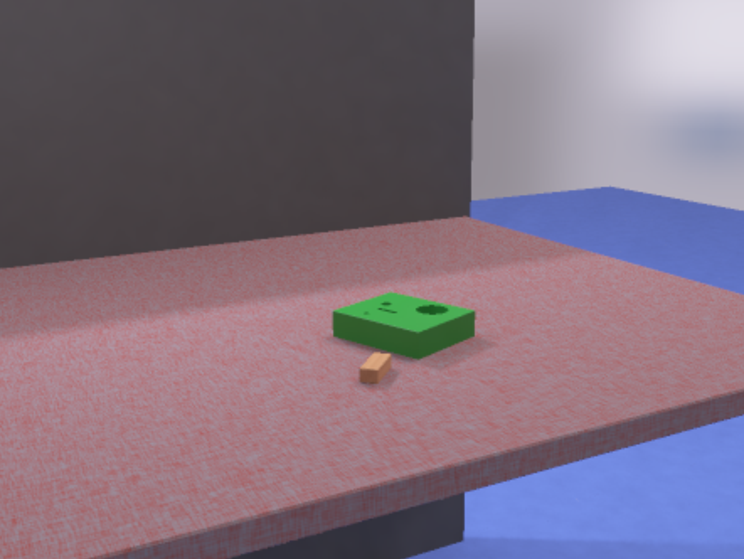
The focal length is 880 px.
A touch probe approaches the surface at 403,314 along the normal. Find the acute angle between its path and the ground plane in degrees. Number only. 90
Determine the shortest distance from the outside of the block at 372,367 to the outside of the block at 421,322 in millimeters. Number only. 39
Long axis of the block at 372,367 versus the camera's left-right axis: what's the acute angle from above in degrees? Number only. 73
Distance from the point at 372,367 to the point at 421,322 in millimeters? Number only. 119
